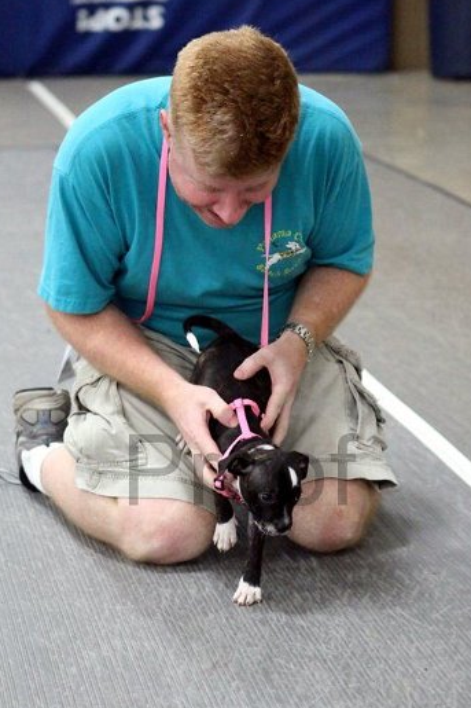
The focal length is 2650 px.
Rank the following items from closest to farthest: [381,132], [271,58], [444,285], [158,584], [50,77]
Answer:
[271,58]
[158,584]
[444,285]
[381,132]
[50,77]

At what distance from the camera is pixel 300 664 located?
431 centimetres

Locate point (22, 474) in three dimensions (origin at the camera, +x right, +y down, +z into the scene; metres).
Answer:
(-0.44, 0.25, 5.53)

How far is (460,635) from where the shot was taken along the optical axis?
14.7 ft

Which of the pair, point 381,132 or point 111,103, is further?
point 381,132

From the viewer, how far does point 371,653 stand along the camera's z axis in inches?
172

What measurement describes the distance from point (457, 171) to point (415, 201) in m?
1.04

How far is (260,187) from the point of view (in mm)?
4221

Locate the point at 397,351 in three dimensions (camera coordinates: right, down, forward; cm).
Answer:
(44, -1, 723)

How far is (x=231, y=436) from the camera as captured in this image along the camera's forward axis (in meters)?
4.56

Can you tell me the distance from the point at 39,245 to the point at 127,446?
4321 mm

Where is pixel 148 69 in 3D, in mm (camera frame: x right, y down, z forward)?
(-530, -1743, 16222)

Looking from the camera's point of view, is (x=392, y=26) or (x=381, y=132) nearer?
(x=381, y=132)

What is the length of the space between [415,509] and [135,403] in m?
0.68

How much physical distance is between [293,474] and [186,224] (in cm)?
68

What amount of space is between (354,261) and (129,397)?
51 cm

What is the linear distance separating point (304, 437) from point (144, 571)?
0.43 metres

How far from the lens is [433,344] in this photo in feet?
24.0

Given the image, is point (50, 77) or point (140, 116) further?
point (50, 77)

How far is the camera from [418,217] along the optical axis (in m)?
9.89

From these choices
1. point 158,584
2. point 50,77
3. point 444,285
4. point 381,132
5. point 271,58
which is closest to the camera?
point 271,58

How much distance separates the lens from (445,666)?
4.29 m

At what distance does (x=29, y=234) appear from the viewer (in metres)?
9.46
